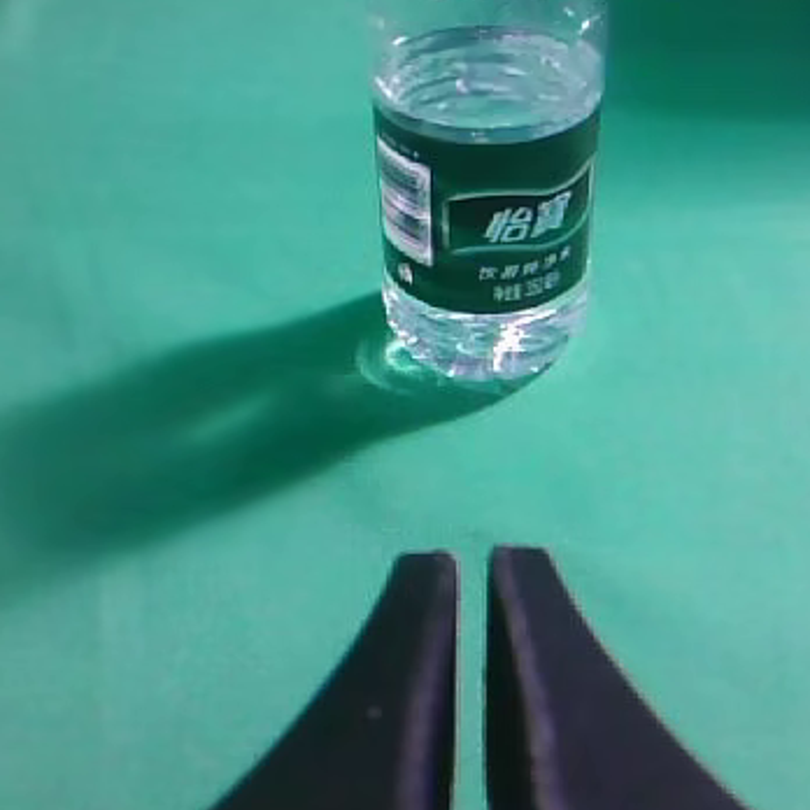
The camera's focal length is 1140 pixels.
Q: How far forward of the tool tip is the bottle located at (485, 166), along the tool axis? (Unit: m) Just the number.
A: 0.172
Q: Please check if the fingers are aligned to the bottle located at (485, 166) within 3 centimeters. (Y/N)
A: Y
